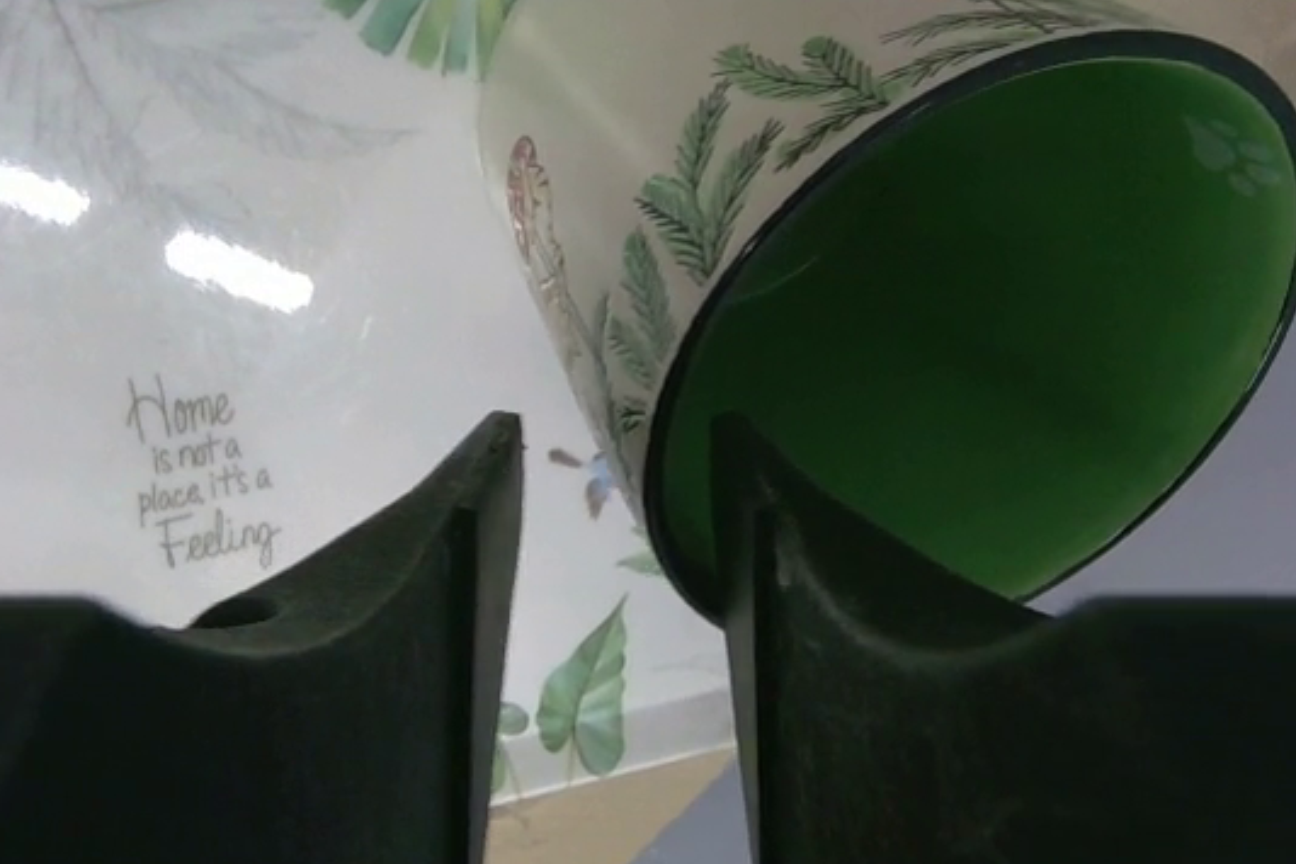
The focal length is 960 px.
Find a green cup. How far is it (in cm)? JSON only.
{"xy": [906, 124], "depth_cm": 10.0}
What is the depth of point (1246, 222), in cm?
13.8
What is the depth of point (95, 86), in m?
0.18
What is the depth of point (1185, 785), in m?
0.03
